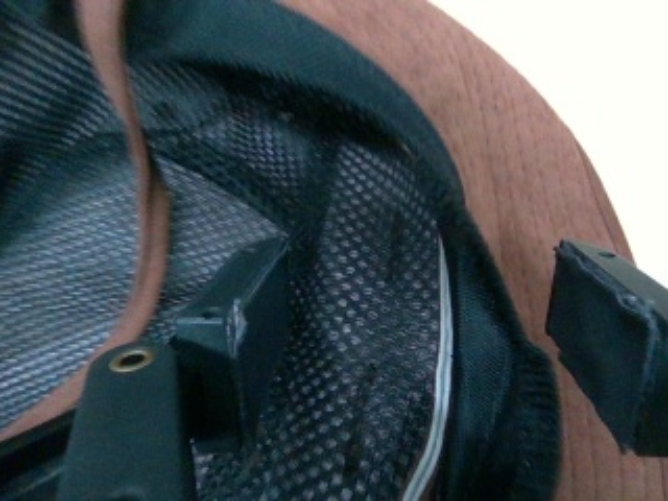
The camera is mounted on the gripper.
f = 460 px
the point at [395, 197] depth estimate ... 9.8 cm
measured depth of the point at [531, 245] ... 10.5 cm
farther object (the point at [203, 145] | the point at [568, 322]) ... the point at [203, 145]
depth reading for the point at [573, 80] ... 17.8 cm
